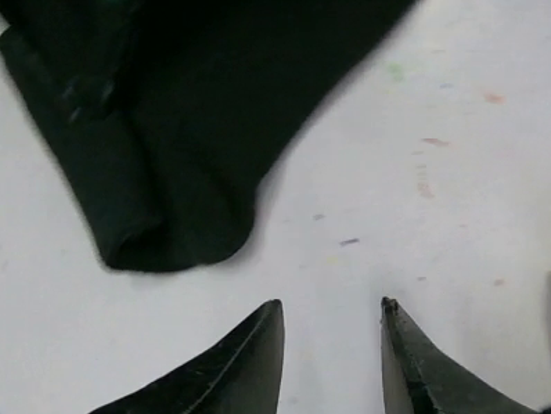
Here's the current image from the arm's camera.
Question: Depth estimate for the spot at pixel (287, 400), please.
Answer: Around 236 mm

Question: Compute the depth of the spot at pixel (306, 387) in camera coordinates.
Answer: Around 233 mm

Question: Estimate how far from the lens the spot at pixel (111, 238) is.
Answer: Around 218 mm

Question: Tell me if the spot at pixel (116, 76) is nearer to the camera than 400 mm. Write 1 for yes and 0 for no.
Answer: 1

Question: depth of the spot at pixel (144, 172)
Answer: Around 219 mm

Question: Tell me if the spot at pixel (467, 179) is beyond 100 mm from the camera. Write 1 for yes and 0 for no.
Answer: 1

